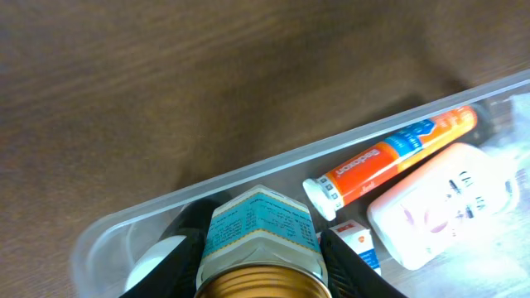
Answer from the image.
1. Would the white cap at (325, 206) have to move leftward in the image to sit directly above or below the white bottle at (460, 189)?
no
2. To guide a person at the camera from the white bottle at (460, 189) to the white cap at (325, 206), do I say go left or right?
left
